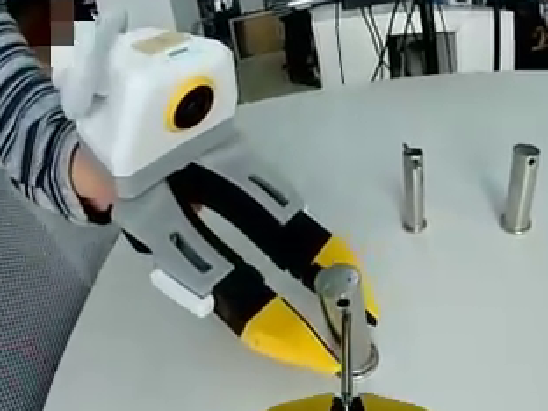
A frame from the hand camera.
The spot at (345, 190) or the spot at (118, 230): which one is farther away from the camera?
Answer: spot at (118, 230)
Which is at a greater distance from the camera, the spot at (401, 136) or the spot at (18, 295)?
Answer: spot at (401, 136)
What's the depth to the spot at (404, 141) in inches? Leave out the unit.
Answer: 15.3
